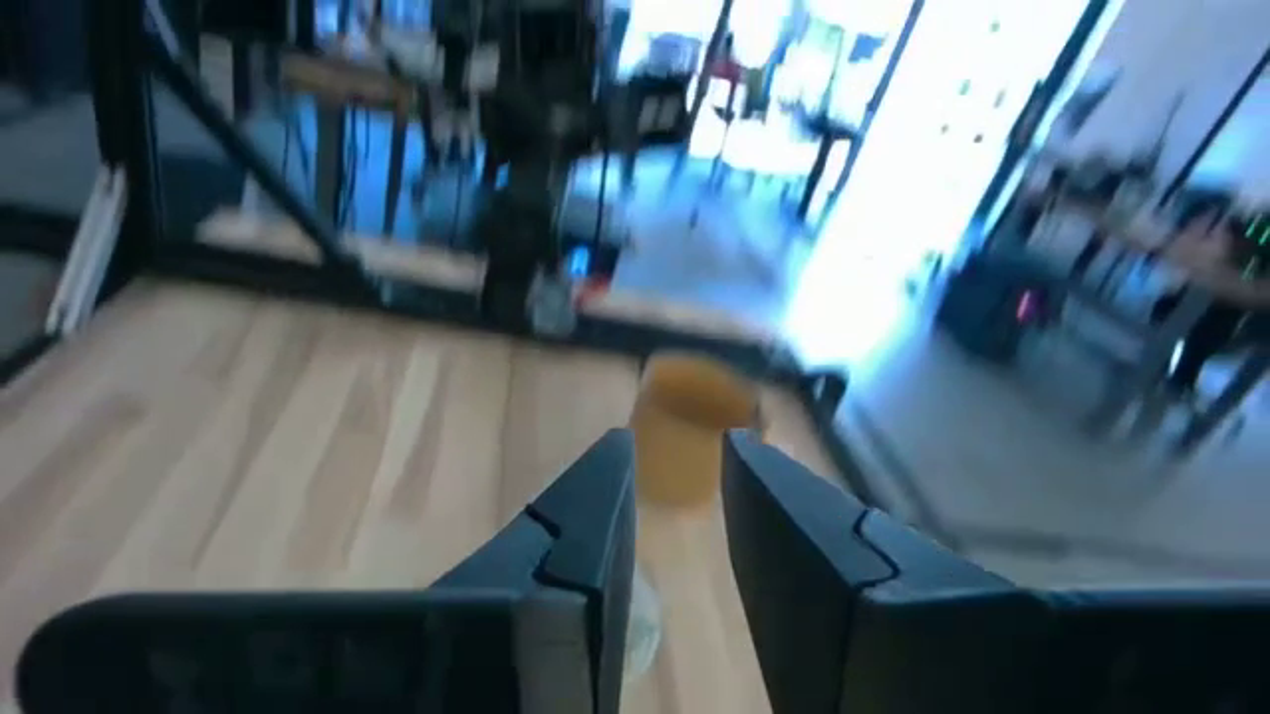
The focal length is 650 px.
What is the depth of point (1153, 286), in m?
3.126
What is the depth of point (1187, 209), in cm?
316.1
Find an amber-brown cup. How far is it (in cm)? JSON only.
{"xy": [693, 429], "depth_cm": 51.7}
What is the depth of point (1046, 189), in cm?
365.7
